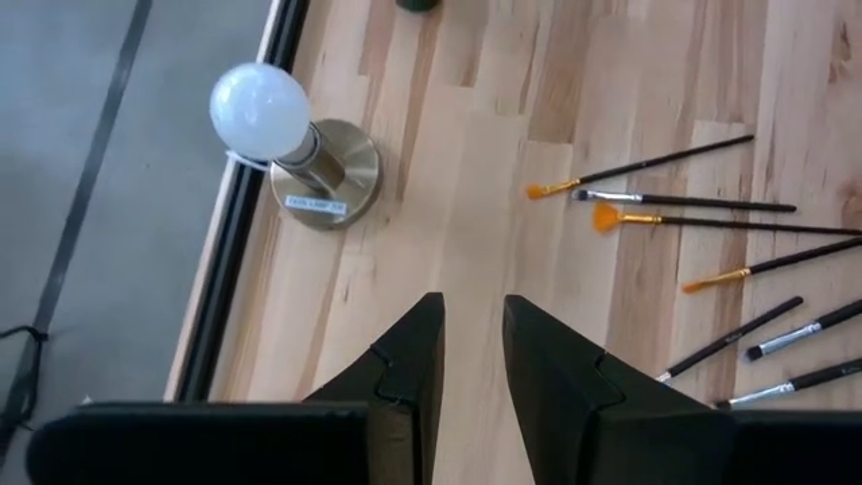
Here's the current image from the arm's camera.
Viewing the camera frame correctly, on which side of the gripper is the thin paintbrush near (800, 256), right or left?
right
In a mirror-image copy of this photo, is the brush near (536, 190) to the left or right of the thin paintbrush near (800, 256)?
right
